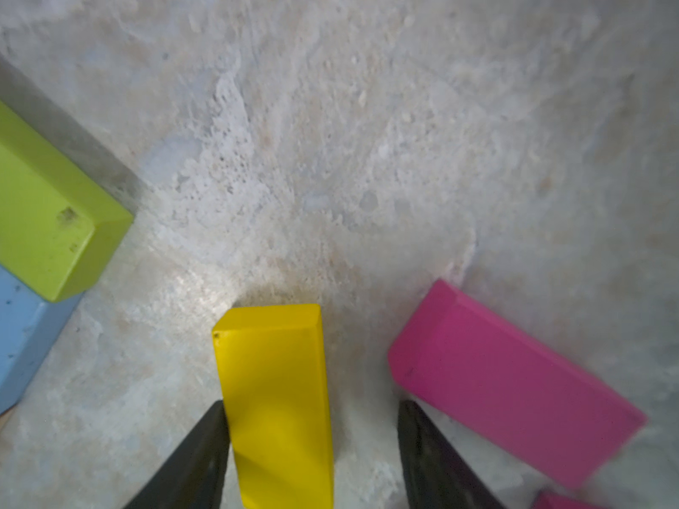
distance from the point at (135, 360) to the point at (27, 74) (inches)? About 3.5 in apart.
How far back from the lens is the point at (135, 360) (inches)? 3.9 in.
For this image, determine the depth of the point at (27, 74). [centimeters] 7.7 cm.
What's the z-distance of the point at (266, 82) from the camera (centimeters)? It's roughly 7.9 cm from the lens.
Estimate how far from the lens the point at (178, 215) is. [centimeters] The point at (178, 215) sits about 8.7 cm away.
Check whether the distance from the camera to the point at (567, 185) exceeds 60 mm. yep
